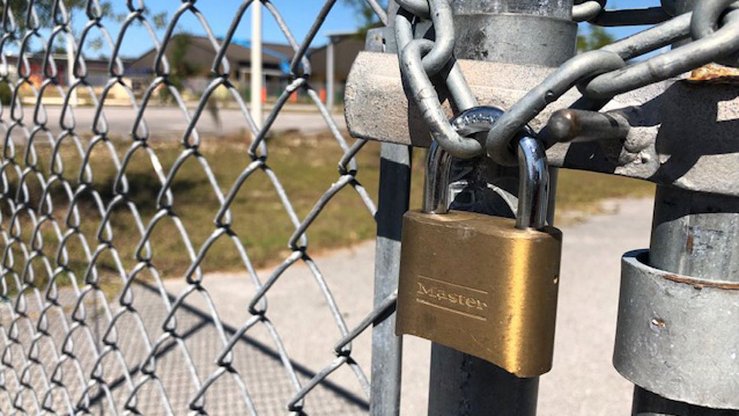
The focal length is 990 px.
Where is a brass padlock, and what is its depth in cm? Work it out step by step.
Location: (484, 271)
Edge pixels: (435, 144), (499, 366)
Apparent size = sqrt((499 - 435)^2 + (366 - 144)^2) = 231 px
Actual size ≈ 7.6 cm
Distance = focal length * actual size / apparent size = 990 * 7.6 / 231 = 32.6 cm
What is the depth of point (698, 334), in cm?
32.3
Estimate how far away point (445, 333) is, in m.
0.326
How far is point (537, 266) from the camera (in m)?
0.324
